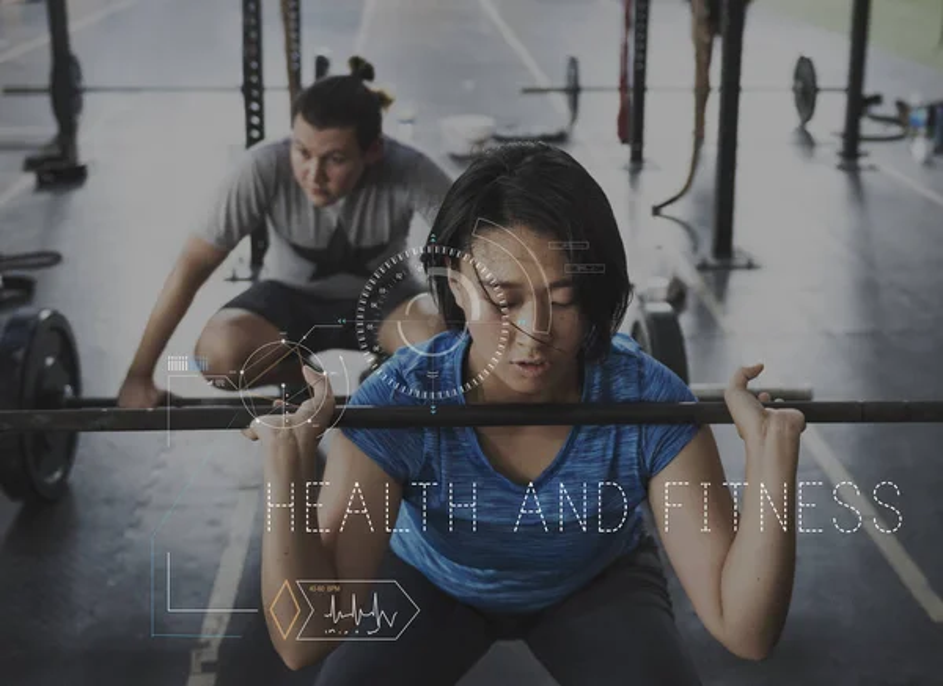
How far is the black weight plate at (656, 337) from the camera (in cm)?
209.2
